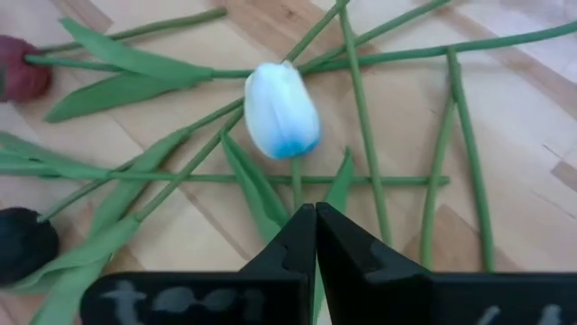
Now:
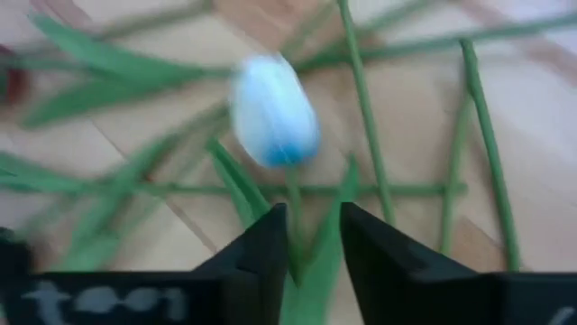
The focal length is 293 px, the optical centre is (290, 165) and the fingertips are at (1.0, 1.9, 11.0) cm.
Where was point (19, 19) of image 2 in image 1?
[44, 20]
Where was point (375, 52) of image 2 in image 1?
[371, 60]
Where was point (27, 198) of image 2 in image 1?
[50, 183]
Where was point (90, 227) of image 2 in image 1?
[112, 212]
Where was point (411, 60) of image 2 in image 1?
[403, 68]
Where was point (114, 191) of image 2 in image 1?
[133, 179]
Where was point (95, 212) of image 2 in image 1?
[115, 197]
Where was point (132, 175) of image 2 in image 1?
[150, 165]
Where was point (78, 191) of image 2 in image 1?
[101, 179]
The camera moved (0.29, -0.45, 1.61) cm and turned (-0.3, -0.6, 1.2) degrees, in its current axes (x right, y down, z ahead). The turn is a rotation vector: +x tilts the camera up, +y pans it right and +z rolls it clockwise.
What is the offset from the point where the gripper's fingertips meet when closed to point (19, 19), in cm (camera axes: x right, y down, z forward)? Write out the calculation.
In image 1: (44, 20)
Lens distortion: small
With the camera's turn undone = (44, 20) rotated by (0.3, 0.6, -1.2) degrees = (46, 24)
Disparity in x = 46 - 19 = 27 px
Pixels from centre = 46 - 290 = -244 px
Depth = (focal length * move right - pixels from centre * move ahead) / disparity = (293 * 0.29 - (-244) * 1.61) / 27 = (84.97 - (-392.84)) / 27 = 477.81 / 27 = 17.7 cm
Right of the camera ≈ -16.5 cm
Down from the camera ≈ -8.9 cm
Offset = (right, down, depth) - fingertips = (-16.5, -8.9, 17.7) - (1.0, 1.9, 11.0) = (-17.5, -10.8, 6.7) cm
Between the fingers? no
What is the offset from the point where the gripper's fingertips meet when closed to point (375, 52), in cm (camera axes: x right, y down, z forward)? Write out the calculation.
In image 1: (371, 60)
Lens distortion: small
With the camera's turn undone = (371, 60) rotated by (0.3, 0.6, -1.2) degrees = (372, 56)
Disparity in y = 56 - 52 = 4 px, too small to triangulate
Estimated depth ≈ 14.0 cm
Right of the camera = (x - centre x) * depth / focal length = (375 - 290) * 14.0 / 293 = 4.1 cm
Down from the camera = (y - centre y) * depth / focal length = (52 - 165) * 14.0 / 293 = -5.4 cm
Offset = (right, down, depth) - fingertips = (4.1, -5.4, 14.0) - (1.0, 1.9, 11.0) = (3.1, -7.3, 3.0) cm
Between the fingers? no
